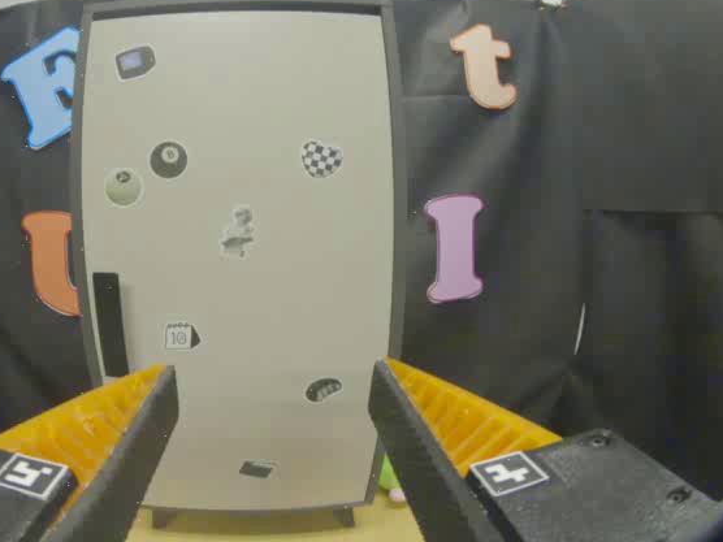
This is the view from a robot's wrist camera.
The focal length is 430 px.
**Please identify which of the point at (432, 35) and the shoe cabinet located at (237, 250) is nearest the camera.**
shoe cabinet located at (237, 250)

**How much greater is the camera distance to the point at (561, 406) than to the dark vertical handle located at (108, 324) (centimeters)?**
77.1

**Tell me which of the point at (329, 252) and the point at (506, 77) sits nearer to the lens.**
point at (329, 252)

